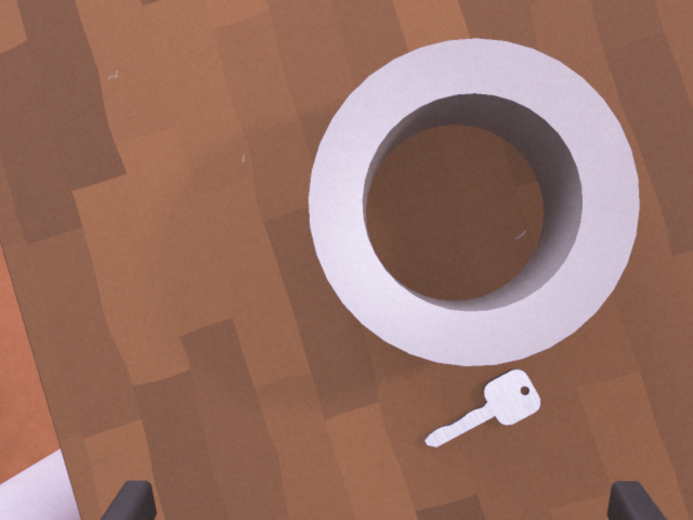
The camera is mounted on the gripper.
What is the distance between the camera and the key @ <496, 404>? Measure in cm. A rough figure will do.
About 24 cm
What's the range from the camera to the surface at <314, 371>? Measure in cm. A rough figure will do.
About 25 cm
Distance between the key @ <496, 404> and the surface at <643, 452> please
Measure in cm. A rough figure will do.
About 7 cm
